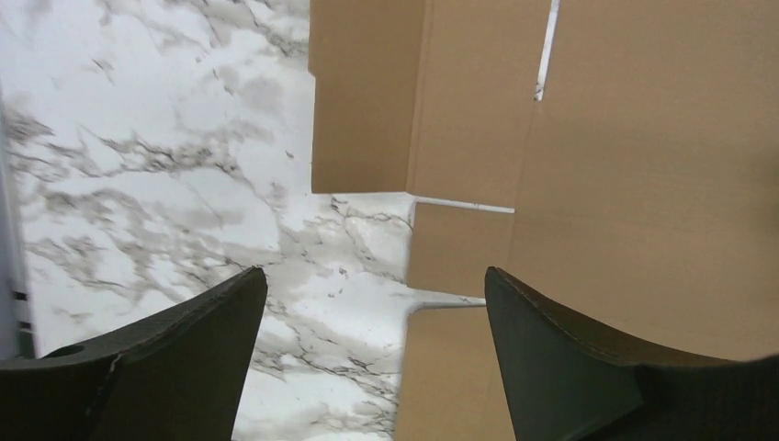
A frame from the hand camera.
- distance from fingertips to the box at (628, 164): 6 inches
